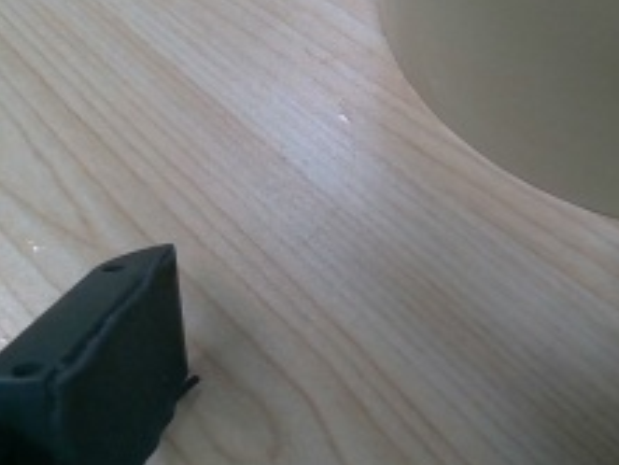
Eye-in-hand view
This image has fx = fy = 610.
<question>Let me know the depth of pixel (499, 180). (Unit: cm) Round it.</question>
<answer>~12 centimeters</answer>
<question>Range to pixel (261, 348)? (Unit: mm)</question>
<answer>~106 millimeters</answer>
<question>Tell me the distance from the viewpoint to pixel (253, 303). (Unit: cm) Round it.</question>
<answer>~11 centimeters</answer>
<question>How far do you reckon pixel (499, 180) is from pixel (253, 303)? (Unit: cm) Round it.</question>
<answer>~5 centimeters</answer>
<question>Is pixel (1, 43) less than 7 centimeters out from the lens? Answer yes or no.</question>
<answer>no</answer>
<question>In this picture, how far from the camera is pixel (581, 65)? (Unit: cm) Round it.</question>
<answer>~9 centimeters</answer>
